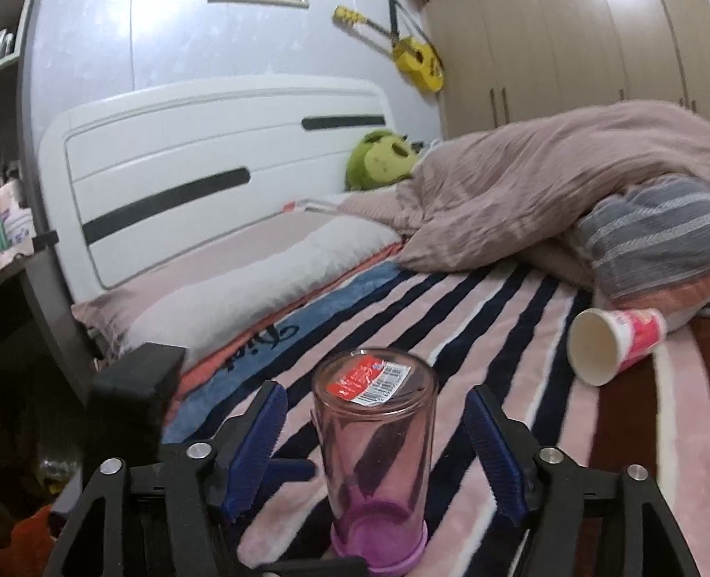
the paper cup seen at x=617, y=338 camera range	23.1 centimetres.
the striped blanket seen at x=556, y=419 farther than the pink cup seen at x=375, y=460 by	11.8 centimetres.
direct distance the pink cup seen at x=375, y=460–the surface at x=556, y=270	54.9 centimetres.
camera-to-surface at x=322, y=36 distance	115.4 centimetres.
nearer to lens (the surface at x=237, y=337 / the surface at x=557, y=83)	The surface at x=237, y=337.
